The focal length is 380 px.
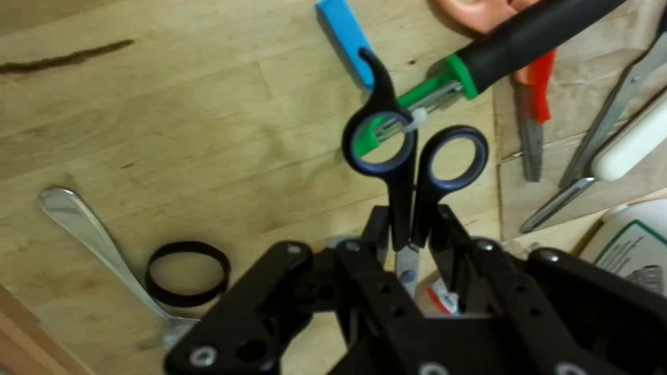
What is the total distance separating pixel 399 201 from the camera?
0.16m

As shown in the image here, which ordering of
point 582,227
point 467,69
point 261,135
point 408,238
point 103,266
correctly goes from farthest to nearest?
point 582,227
point 103,266
point 261,135
point 467,69
point 408,238

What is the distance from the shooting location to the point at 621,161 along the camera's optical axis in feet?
0.98

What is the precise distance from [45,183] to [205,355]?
0.729 ft

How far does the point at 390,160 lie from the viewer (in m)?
0.15

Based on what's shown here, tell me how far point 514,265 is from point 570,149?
229 mm

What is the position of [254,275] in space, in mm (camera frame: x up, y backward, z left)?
(-25, -109, 23)

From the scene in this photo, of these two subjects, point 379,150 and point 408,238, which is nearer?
point 408,238

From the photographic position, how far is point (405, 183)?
6.17 inches

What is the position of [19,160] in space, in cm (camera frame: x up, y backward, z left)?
(1.7, -22.8, 18.8)

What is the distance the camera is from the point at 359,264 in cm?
11.7

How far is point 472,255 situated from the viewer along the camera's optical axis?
0.12 meters

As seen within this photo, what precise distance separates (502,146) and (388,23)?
12.8cm

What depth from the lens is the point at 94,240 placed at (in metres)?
0.26

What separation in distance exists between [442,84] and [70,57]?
0.684ft

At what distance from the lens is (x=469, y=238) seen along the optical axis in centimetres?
13.2

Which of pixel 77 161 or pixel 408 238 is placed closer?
pixel 408 238

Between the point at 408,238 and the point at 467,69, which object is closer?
the point at 408,238

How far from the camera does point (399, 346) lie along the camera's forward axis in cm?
7.5

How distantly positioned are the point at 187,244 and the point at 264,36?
15.5cm

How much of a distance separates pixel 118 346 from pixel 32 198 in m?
0.15

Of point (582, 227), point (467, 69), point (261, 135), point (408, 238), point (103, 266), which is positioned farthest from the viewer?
point (582, 227)

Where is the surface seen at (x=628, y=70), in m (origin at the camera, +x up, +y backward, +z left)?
(0.084, -0.269, -0.206)
